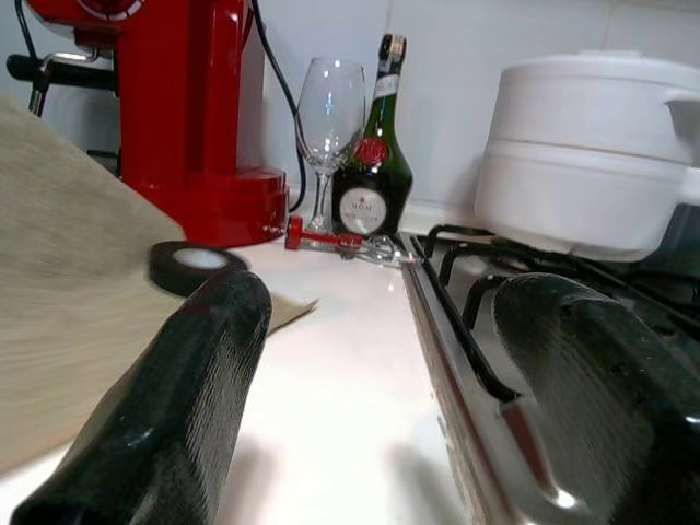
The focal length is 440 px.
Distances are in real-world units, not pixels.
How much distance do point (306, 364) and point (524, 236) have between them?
28.0 centimetres

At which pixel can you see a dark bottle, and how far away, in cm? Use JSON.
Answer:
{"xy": [371, 164], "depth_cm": 49.9}

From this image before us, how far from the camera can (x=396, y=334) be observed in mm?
292

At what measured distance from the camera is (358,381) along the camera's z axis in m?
0.227

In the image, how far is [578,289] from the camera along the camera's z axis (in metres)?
0.081

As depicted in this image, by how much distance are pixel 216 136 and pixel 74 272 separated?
0.220m

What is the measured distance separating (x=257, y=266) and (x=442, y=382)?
215 millimetres

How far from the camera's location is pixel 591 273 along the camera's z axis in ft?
1.231

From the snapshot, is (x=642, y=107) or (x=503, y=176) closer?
(x=642, y=107)

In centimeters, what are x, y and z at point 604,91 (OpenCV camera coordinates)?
(21.5, -13.9, 37.1)

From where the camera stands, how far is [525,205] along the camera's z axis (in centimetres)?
41.8

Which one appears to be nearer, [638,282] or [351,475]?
[351,475]

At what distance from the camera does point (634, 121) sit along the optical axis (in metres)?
0.370

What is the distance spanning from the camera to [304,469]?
16.1cm

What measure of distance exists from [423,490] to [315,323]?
0.146 metres

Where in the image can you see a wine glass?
(328,119)

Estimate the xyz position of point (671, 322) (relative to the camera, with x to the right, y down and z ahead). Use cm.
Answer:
(20.8, 4.2, 28.4)

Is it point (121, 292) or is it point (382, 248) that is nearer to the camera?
point (121, 292)

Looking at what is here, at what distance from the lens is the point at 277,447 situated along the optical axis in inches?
6.72
